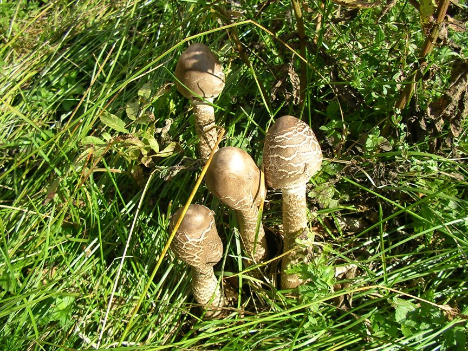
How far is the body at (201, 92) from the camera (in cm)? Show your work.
Edges: (183, 51), (215, 144)
Real size: about 11.1 cm
Size in pixels = sqrt((215 - 183)^2 + (144 - 51)^2) = 98 px
Focal length: about 510 px
Distance = focal length * real size / size in pixels = 510 * 11.1 / 98 = 57.8 cm
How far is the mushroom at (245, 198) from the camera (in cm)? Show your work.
Edges: (210, 163), (265, 255)
Real size: about 10.6 cm
Size in pixels = sqrt((265 - 210)^2 + (255 - 163)^2) = 107 px
Distance = focal length * real size / size in pixels = 510 * 10.6 / 107 = 50.5 cm
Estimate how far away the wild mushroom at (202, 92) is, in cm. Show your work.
Edges: (183, 51), (215, 144)
Real size: about 11.1 cm
Size in pixels = sqrt((215 - 183)^2 + (144 - 51)^2) = 98 px
Distance = focal length * real size / size in pixels = 510 * 11.1 / 98 = 57.8 cm
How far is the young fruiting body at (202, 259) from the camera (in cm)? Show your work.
Edges: (189, 205), (219, 314)
Real size: about 10.3 cm
Size in pixels = sqrt((219 - 189)^2 + (314 - 205)^2) = 113 px
Distance = focal length * real size / size in pixels = 510 * 10.3 / 113 = 46.5 cm
